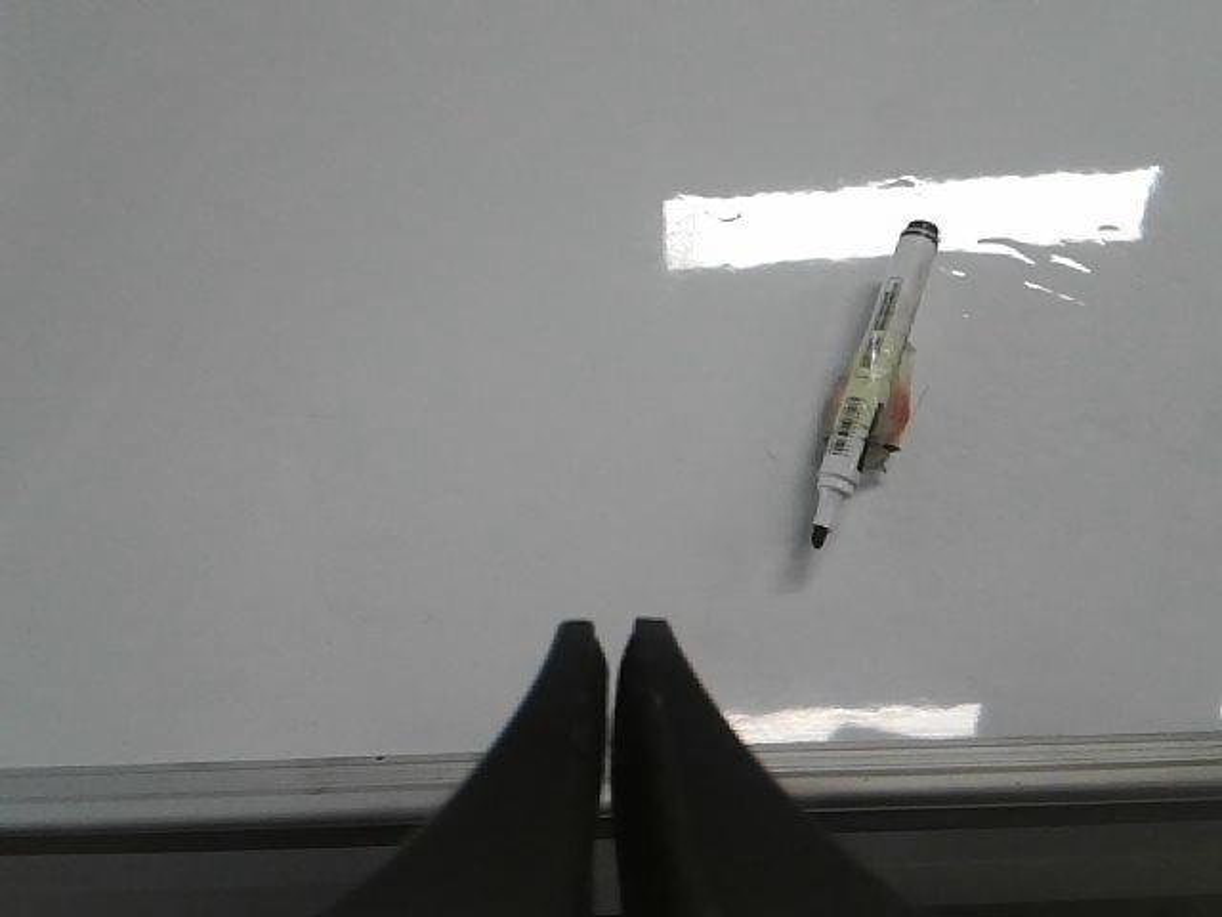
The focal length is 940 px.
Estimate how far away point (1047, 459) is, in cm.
36.4
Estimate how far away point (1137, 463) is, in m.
0.36
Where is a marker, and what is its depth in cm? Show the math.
Position in the image: (871, 411)
Edges: (830, 532), (932, 224)
Size in pixels = sqrt((932 - 830)**2 + (532 - 224)**2) = 324 px
Actual size ~ 12.9 cm
Distance = focal length * actual size / size in pixels = 940 * 12.9 / 324 = 37.4 cm
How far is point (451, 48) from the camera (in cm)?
42.4
